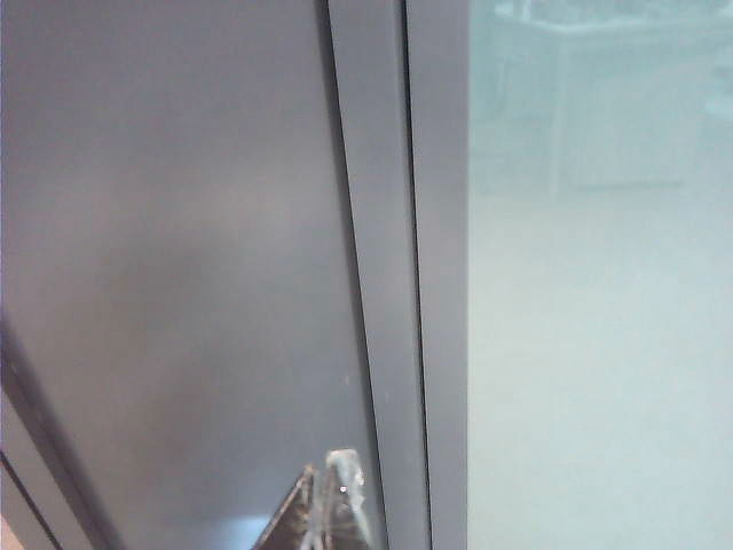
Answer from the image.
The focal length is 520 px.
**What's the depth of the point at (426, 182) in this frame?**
~23.2 centimetres.

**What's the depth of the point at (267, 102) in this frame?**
~22.9 centimetres.

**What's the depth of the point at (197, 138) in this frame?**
~23.6 centimetres.

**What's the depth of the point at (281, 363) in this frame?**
~29.7 centimetres.

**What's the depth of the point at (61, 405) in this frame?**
~31.2 centimetres.

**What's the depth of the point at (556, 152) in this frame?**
~25.3 centimetres.

